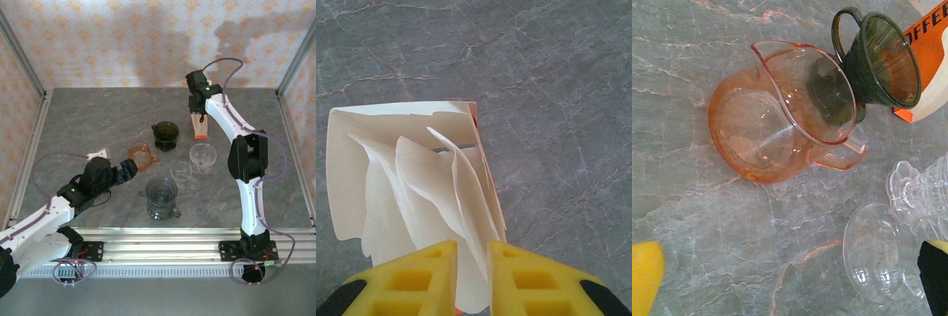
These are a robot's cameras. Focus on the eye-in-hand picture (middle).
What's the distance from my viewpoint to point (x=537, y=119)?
About 237 mm
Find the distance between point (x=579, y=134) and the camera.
About 239 mm
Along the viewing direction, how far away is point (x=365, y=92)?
About 222 mm
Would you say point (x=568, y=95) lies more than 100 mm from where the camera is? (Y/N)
Y
